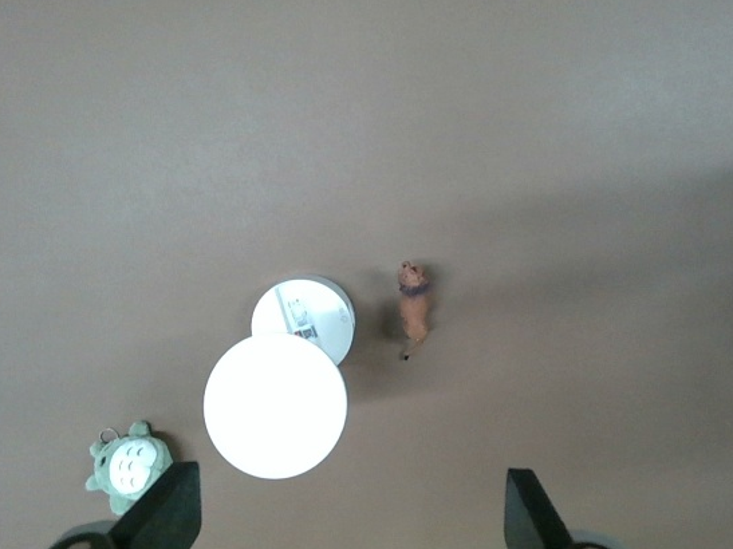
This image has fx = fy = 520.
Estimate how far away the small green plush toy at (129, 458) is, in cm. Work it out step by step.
Real size ~ 9.3 cm
Edge pixels: (97, 491), (152, 436)
Size in pixels = sqrt((152 - 97)**2 + (491 - 436)**2) = 78 px
Distance from the camera = focal length * real size / size in pixels = 520 * 9.3 / 78 = 62.0 cm
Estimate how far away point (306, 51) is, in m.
0.561
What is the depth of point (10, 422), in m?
0.662
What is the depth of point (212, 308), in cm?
62.7
